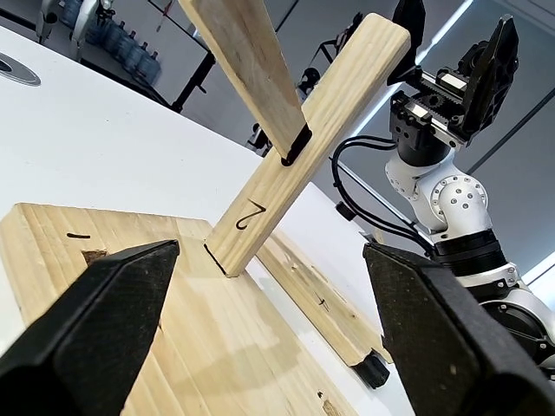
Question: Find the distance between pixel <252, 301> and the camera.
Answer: Approximately 20.7 cm.

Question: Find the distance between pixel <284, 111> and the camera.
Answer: Approximately 16.0 cm.

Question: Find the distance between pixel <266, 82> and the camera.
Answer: Approximately 14.1 cm.

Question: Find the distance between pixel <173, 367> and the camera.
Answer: Approximately 12.4 cm.

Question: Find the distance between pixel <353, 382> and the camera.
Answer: Approximately 26.2 cm.

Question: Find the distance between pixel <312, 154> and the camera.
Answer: Approximately 19.3 cm.

